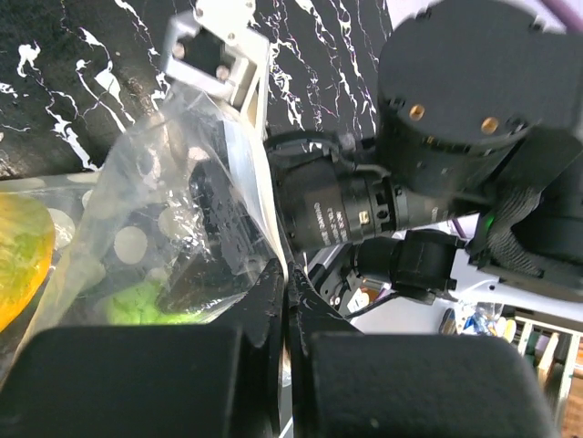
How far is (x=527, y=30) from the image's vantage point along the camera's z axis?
0.11 metres

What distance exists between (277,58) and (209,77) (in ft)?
0.83

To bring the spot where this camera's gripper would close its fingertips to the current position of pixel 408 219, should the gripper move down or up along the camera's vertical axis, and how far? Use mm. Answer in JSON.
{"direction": "up", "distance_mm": 21}

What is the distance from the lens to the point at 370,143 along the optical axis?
0.19 m

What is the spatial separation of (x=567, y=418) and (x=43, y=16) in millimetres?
4220

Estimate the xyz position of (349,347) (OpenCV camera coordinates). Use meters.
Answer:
(0.005, 0.012, 0.034)

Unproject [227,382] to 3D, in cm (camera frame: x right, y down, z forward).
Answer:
(-0.6, 1.5, 3.2)

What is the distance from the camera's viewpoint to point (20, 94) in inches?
8.72

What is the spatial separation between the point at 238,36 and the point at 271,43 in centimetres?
24.8

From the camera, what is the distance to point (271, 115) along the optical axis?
0.38 metres

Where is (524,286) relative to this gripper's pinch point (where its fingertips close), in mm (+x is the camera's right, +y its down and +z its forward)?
(118, 13, 28)

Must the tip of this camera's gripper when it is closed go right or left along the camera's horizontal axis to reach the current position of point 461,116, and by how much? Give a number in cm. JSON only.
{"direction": "right", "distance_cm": 5.3}

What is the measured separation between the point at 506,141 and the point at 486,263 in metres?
0.09

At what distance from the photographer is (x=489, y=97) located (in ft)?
0.35

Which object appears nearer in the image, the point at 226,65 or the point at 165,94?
the point at 226,65

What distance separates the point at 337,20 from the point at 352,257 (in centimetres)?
30.6

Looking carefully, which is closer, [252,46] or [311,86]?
[252,46]

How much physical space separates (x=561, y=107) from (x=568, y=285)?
9.5cm

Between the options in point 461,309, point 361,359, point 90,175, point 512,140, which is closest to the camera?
point 361,359

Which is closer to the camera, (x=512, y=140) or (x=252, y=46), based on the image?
(x=512, y=140)

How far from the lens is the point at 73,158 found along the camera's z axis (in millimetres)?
246

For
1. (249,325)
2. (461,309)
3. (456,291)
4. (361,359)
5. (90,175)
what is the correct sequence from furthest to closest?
1. (461,309)
2. (456,291)
3. (90,175)
4. (249,325)
5. (361,359)

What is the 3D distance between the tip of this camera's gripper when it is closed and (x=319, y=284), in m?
0.32

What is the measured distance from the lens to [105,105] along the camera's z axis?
257 millimetres

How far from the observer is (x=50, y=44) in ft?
0.75

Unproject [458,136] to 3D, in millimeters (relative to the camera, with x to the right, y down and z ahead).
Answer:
(50, -26, 107)

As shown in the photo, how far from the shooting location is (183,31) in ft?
0.46
